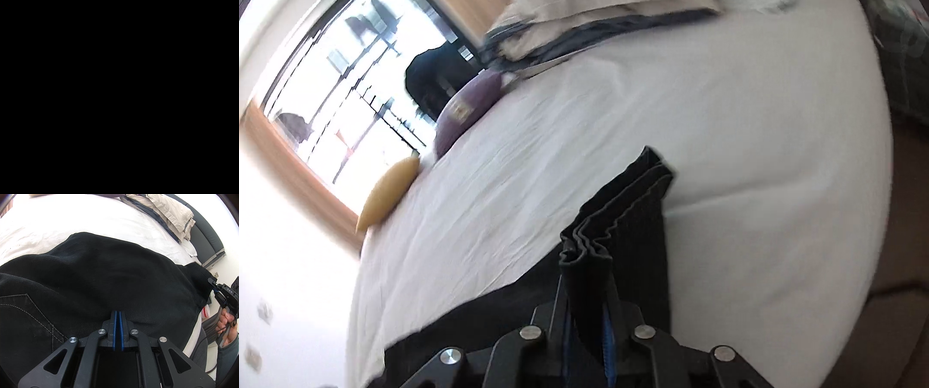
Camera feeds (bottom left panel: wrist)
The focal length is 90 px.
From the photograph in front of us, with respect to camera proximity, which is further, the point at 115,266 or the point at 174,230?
the point at 174,230

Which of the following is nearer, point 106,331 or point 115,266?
point 106,331

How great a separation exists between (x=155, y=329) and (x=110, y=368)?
9.7 centimetres

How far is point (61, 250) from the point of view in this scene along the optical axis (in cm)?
11.9

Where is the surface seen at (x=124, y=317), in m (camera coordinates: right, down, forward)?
(0.009, 0.029, 0.106)

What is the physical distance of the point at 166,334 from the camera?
0.139m

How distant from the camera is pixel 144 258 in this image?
0.613ft

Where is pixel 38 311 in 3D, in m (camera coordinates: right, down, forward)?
(-0.095, 0.023, 0.082)

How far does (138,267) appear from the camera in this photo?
0.553 ft

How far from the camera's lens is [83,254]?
12.5 centimetres

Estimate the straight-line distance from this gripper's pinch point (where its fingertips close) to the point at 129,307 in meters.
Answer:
0.023

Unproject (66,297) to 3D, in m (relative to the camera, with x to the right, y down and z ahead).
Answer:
(-0.063, 0.007, 0.104)

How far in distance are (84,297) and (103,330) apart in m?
0.055

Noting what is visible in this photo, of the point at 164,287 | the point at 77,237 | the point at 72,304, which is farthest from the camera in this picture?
the point at 164,287

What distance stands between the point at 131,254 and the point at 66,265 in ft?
0.406

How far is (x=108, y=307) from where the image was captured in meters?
0.124

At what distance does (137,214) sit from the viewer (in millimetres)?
462

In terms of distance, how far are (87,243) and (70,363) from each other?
0.160m

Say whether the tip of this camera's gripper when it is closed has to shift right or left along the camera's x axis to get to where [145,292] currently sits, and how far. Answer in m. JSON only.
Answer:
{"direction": "right", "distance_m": 0.051}

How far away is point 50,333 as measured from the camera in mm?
85

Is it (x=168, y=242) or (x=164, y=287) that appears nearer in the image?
(x=164, y=287)

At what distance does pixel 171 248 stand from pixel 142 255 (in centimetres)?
35.8

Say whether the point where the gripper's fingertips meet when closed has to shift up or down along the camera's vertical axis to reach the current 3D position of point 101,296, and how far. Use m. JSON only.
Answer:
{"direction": "up", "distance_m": 0.030}

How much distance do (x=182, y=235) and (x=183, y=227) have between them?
0.107 metres

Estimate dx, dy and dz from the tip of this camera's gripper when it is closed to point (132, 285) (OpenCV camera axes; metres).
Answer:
(0.027, -0.046, 0.021)

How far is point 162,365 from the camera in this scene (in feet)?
0.142

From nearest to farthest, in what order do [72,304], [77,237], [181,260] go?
[72,304], [77,237], [181,260]
